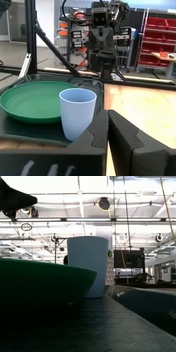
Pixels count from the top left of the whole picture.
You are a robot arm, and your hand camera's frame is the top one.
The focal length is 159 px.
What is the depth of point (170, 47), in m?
3.772
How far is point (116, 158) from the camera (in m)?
0.081
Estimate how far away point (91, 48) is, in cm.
47.7
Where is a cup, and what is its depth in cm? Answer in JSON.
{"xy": [76, 113], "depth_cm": 31.3}
